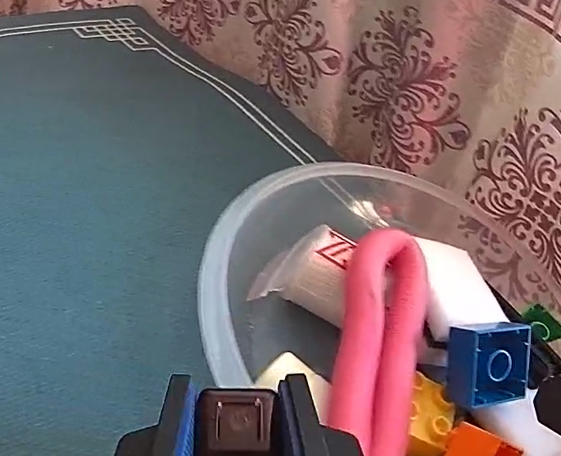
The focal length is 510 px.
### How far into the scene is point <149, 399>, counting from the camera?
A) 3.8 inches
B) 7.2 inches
B

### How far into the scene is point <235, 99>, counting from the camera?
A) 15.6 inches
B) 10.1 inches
A

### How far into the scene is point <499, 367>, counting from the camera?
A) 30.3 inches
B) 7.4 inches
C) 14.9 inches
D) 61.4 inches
B

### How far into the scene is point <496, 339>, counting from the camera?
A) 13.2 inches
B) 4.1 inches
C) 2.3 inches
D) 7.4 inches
D

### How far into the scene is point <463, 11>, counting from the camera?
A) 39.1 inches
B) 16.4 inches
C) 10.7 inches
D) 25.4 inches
C

